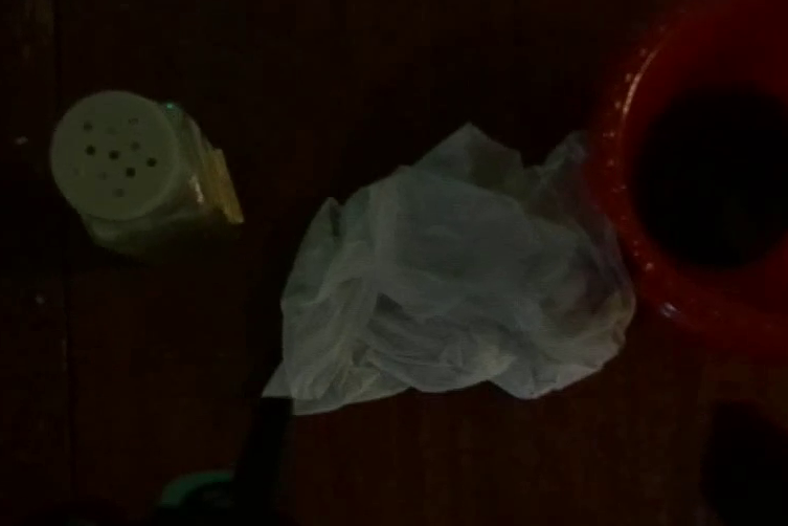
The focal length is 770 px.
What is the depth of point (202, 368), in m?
0.35
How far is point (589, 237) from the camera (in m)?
0.33
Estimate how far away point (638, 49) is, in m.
0.29
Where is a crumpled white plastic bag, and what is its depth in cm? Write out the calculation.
Location: (452, 288)
Edges: (435, 147), (452, 390)
Span in pixels = √((452 - 435)² + (390 - 147)²) = 244 px
True span ≈ 10.7 cm
Depth = focal length · true span / span in pixels = 770 · 10.7 / 244 = 33.8 cm
